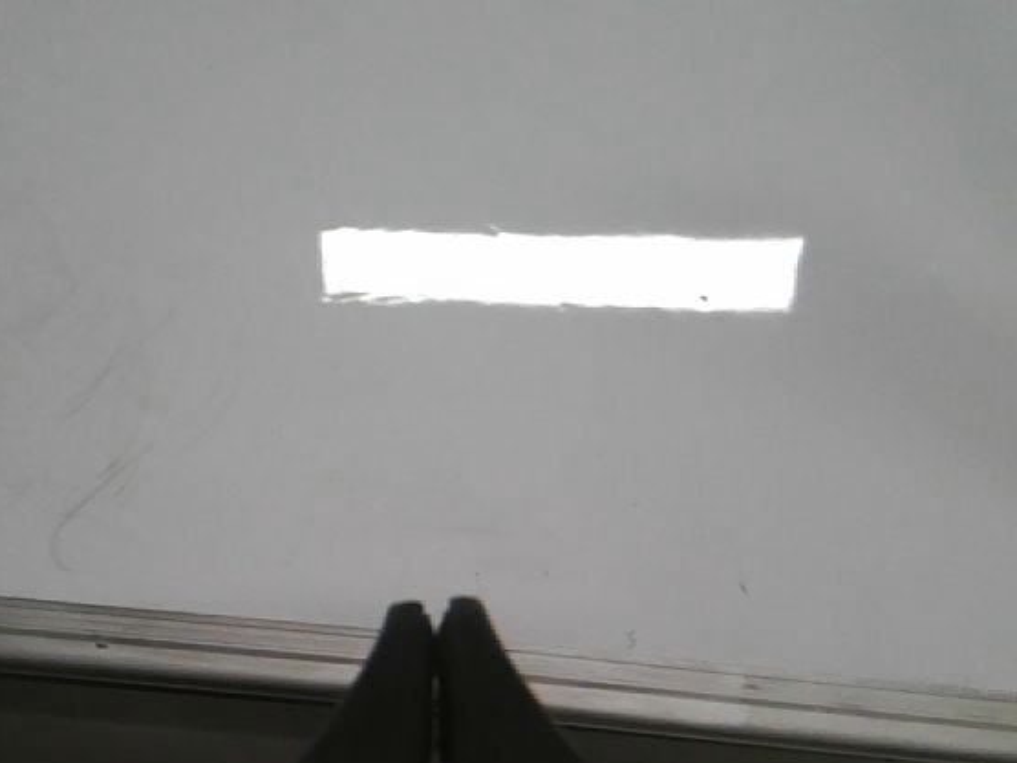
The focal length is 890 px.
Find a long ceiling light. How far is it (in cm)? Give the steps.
Position in the image: (560, 269)
Edge pixels: (320, 264), (795, 276)
Size in the image = √((795 − 320)² + (276 − 264)²) = 475 px
True size ≈ 16.3 cm
Distance from the camera = focal length × true size / size in the image = 890 × 16.3 / 475 = 30.5 cm
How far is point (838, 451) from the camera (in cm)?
28.6
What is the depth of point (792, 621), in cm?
27.1
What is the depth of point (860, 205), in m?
0.31
